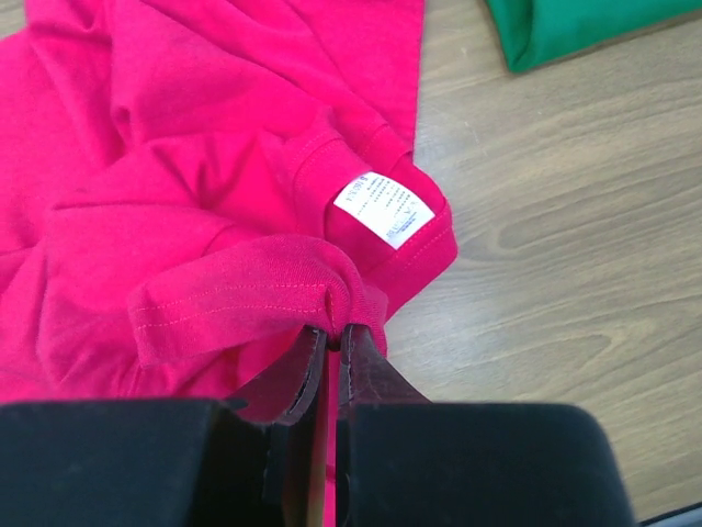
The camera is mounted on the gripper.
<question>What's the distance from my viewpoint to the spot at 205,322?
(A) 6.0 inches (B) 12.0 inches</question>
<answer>A</answer>
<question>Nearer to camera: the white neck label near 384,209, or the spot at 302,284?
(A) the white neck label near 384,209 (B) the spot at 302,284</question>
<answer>B</answer>
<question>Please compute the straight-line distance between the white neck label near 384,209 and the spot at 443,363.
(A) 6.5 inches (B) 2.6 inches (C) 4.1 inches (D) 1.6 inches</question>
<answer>C</answer>
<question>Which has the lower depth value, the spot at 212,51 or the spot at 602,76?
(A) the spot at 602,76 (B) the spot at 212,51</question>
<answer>B</answer>
